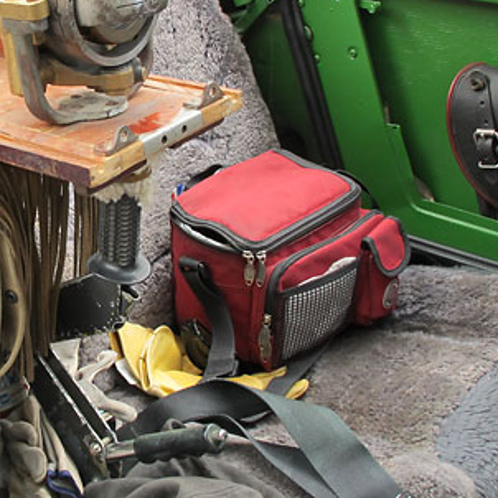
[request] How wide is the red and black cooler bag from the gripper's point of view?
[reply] Roughly 0.25 meters.
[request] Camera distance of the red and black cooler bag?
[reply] Roughly 1.52 meters.
